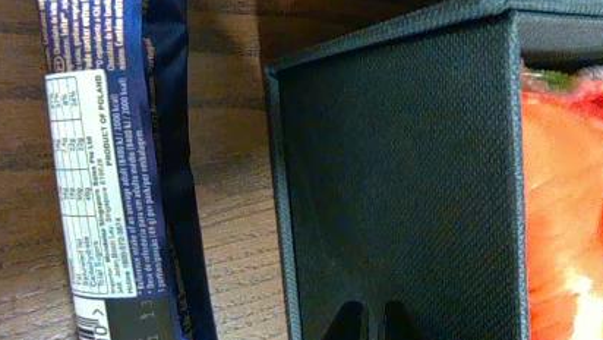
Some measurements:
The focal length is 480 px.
[request] Does pixel column 521, row 238 lie farther from the camera than pixel column 110, row 304? (yes/no)
[reply] no
[request] Does pixel column 294, row 21 lie farther from the camera than pixel column 549, row 236? (yes/no)
[reply] yes
[request] Does pixel column 202, row 131 lie farther from the camera than pixel column 147, row 305? (yes/no)
[reply] yes
[request] How far back from the lens is pixel column 555, row 164?
[reply] 9.3 centimeters
[request] distance from pixel column 147, row 305 to pixel column 555, row 164?
[reply] 8.5 centimeters
[request] Straight-line distance, pixel column 294, row 21 to pixel column 549, row 236?
[reply] 8.8 centimeters
[request] how far is it pixel column 521, row 238 to pixel column 110, row 304
[reply] 7.3 centimeters
